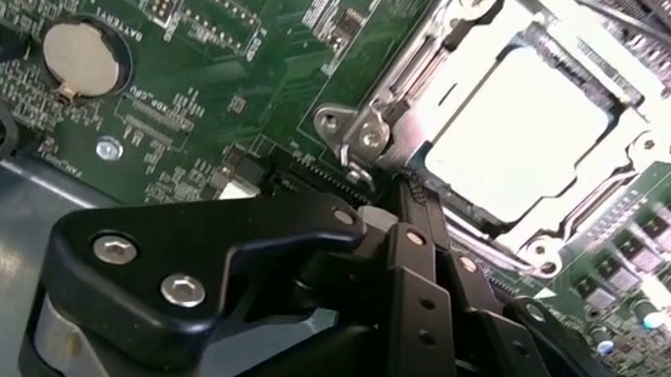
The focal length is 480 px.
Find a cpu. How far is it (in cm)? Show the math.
Location: (519, 124)
Edge pixels: (470, 200), (569, 80)
Size in the image = √((569 − 470)² + (200 − 80)²) = 156 px
Real size ≈ 4.4 cm
Distance = focal length × real size / size in the image = 480 × 4.4 / 156 = 13.5 cm
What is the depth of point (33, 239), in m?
0.158
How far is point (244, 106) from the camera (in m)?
0.145
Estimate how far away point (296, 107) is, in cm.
14.5
